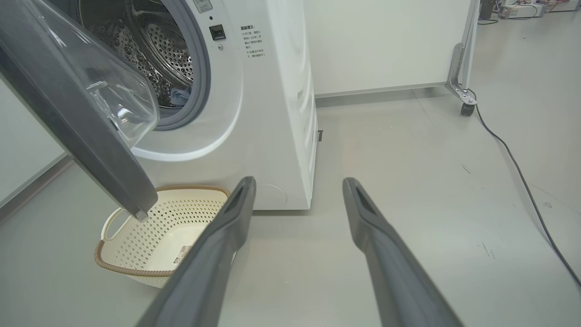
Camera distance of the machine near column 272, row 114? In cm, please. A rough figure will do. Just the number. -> 42
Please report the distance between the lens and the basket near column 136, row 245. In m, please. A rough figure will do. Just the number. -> 0.56
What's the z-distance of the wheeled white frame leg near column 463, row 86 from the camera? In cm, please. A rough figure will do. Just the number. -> 89
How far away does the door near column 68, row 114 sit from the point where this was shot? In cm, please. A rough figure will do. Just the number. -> 17
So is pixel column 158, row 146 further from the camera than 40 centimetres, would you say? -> yes
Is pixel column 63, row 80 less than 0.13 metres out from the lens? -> no
